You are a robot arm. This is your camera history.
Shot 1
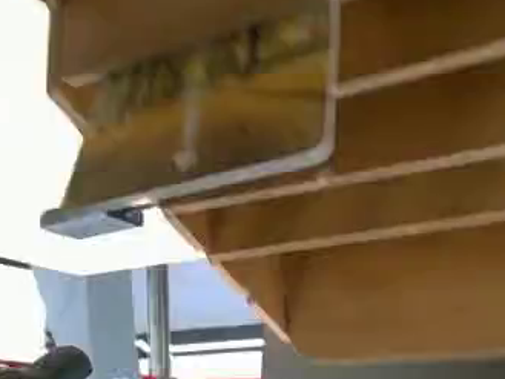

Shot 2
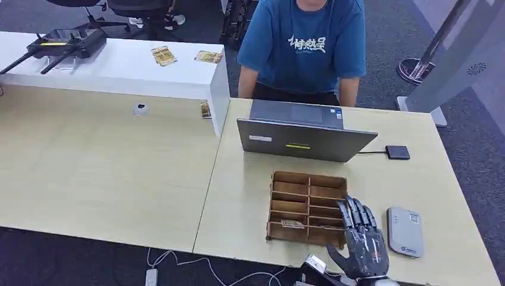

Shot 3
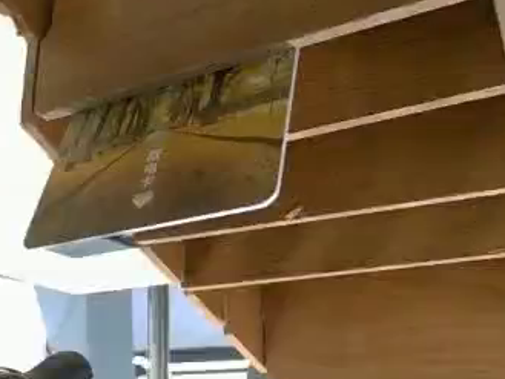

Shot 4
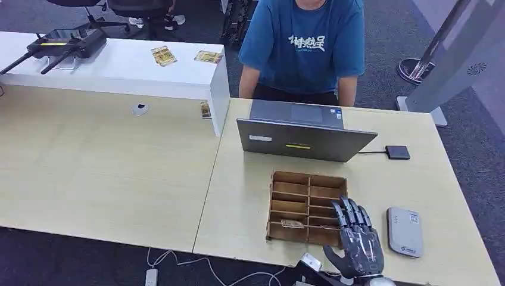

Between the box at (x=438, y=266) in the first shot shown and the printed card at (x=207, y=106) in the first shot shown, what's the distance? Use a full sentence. The actual distance between the box at (x=438, y=266) in the first shot shown and the printed card at (x=207, y=106) in the first shot shown is close to 12.6 cm.
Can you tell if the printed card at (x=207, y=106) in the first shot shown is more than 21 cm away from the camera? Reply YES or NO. NO
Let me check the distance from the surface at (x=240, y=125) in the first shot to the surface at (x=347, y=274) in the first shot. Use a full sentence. The direct distance between the surface at (x=240, y=125) in the first shot and the surface at (x=347, y=274) in the first shot works out to 12.8 cm.
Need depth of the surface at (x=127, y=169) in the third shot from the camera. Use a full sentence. The camera's distance to the surface at (x=127, y=169) in the third shot comes out to 12.7 cm.
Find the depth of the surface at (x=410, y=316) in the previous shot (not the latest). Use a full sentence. Along the camera's viewing axis, the surface at (x=410, y=316) in the previous shot (not the latest) is 22.1 cm out.
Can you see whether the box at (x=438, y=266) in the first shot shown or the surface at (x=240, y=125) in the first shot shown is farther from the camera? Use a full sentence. Measured from the camera, the farther of the box at (x=438, y=266) in the first shot shown and the surface at (x=240, y=125) in the first shot shown is the box at (x=438, y=266) in the first shot shown.
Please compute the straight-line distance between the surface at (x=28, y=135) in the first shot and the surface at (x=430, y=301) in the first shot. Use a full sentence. distance from the surface at (x=28, y=135) in the first shot to the surface at (x=430, y=301) in the first shot is roughly 24.9 cm
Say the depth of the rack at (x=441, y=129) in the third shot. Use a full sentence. The rack at (x=441, y=129) in the third shot is at a depth of 16.0 cm.
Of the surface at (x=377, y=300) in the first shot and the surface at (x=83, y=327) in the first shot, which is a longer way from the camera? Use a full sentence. Comparing how far the surface at (x=377, y=300) in the first shot and the surface at (x=83, y=327) in the first shot are from the camera, the farther is the surface at (x=83, y=327) in the first shot.
